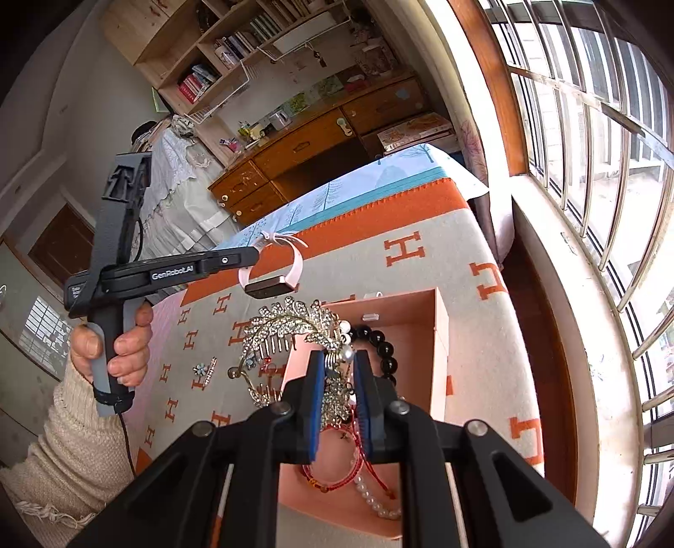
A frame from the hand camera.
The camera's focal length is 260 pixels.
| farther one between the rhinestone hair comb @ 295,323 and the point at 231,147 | The point at 231,147. |
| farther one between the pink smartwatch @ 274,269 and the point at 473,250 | The pink smartwatch @ 274,269. |
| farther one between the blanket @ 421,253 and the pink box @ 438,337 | The blanket. |
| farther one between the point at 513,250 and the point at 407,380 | The point at 513,250. |
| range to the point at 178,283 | 15.1 centimeters. |
